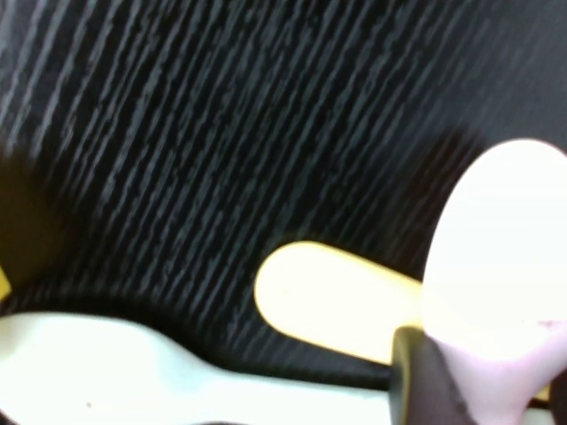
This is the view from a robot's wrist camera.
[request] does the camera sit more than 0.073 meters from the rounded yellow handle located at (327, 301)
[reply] Yes.
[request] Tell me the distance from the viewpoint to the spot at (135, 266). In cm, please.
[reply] The spot at (135, 266) sits about 12.7 centimeters away.
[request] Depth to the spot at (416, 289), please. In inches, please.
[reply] I'd estimate 5.0 inches.
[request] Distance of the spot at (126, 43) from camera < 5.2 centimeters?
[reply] No.
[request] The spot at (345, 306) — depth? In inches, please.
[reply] About 5.0 inches from the camera.
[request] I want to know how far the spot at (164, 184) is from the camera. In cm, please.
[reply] The camera is 12.2 centimeters from the spot at (164, 184).
